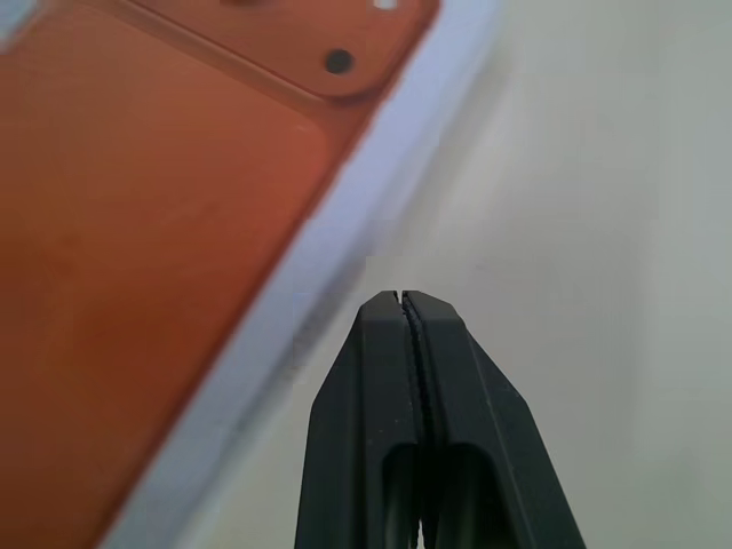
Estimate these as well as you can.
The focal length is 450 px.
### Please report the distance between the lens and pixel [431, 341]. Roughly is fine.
73 mm

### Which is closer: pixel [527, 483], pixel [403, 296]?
pixel [527, 483]

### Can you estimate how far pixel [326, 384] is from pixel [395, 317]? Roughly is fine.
18 mm

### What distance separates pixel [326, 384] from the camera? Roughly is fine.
70 mm

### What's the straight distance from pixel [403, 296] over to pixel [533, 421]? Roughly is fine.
35 mm

